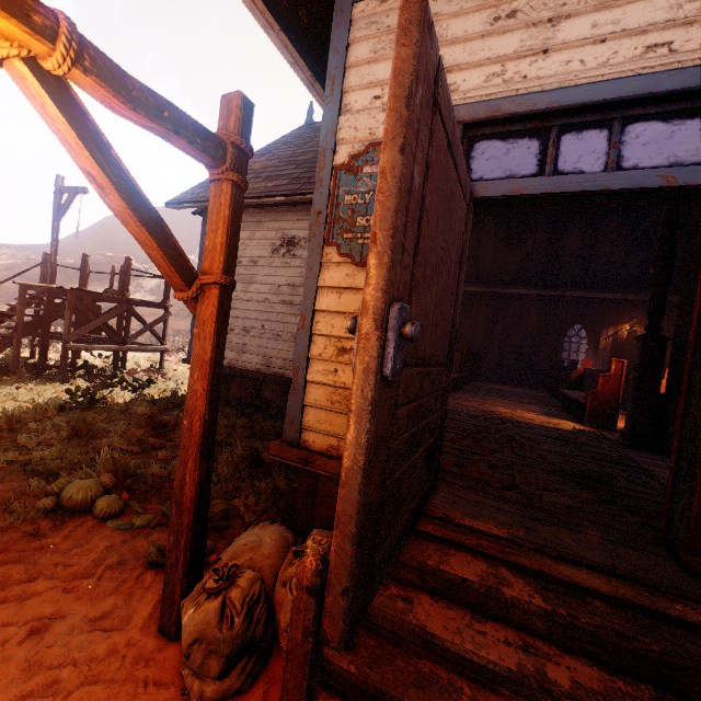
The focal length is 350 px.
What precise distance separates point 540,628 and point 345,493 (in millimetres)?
1429

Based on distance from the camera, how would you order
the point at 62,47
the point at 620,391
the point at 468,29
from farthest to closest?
the point at 620,391 > the point at 468,29 > the point at 62,47

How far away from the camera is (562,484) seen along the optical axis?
3113mm

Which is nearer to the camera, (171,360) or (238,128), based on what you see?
(238,128)

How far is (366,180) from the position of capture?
2.94 metres

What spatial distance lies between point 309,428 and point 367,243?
1.68 meters

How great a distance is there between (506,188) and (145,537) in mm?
4146

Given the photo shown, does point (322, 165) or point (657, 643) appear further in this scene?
point (322, 165)

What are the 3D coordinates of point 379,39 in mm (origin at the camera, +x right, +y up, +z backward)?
(246, 2630, -2969)

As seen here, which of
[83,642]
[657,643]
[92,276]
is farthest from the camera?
[92,276]

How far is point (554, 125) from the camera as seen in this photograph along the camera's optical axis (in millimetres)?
2369

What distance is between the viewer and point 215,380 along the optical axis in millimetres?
2205

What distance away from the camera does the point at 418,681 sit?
5.29 ft

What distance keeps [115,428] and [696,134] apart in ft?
30.9

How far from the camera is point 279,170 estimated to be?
9188 millimetres

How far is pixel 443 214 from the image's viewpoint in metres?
1.73

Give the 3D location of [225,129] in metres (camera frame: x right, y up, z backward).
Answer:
(-0.76, 1.35, -2.14)

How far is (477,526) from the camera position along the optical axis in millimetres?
2100

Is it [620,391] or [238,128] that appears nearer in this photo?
[238,128]

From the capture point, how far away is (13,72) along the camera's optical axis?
4.48 ft

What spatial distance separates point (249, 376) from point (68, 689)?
6707 millimetres

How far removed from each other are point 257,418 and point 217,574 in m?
5.68

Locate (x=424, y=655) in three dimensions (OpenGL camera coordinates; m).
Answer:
(0.37, -1.52, -1.74)
